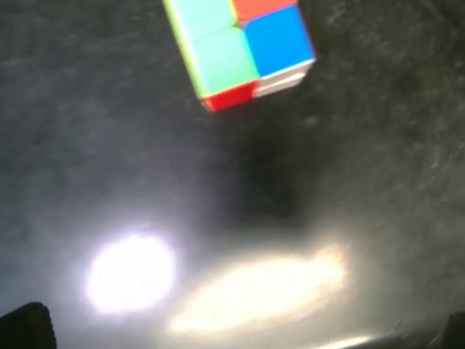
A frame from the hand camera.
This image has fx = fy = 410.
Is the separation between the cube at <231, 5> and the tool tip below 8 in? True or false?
true
